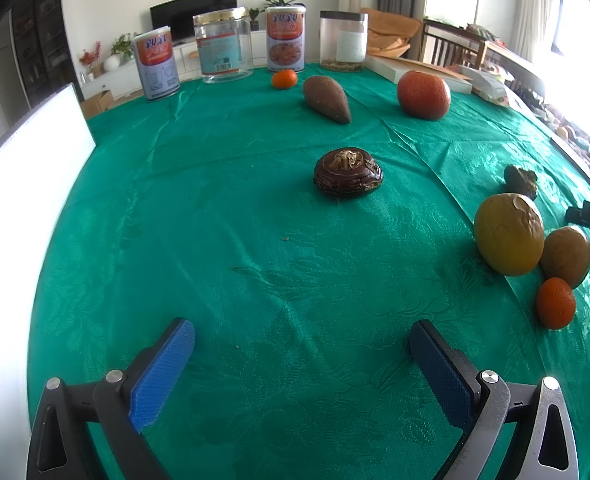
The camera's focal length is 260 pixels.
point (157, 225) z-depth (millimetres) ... 153
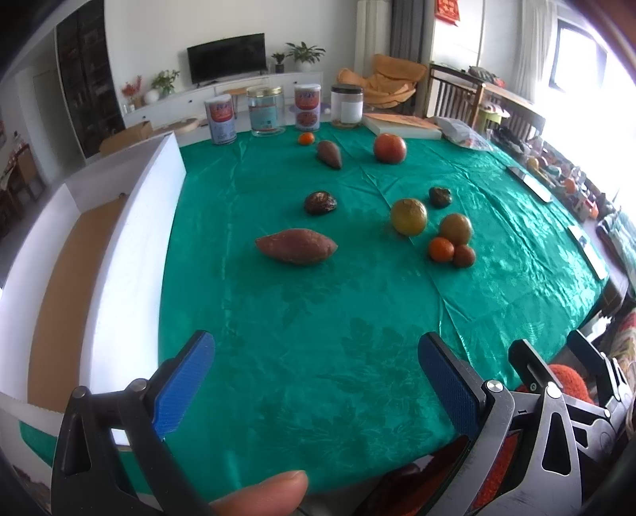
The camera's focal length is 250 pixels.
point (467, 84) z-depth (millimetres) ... 1552
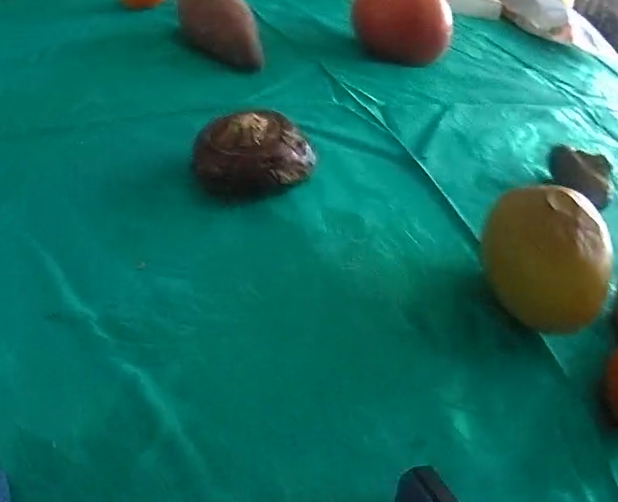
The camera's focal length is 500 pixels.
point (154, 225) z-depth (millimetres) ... 165
